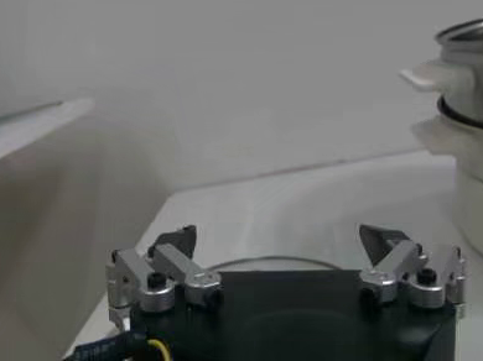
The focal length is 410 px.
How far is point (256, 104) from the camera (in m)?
0.71
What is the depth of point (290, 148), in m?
0.73
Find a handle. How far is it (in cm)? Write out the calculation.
Location: (442, 77)
Endpoints: (403, 76), (473, 76)
Size in pixels = 473 - 403 = 70 px
Real size ~ 6.5 cm
Depth = focal length * real size / size in pixels = 410 * 6.5 / 70 = 38.1 cm
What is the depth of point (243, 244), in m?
0.53
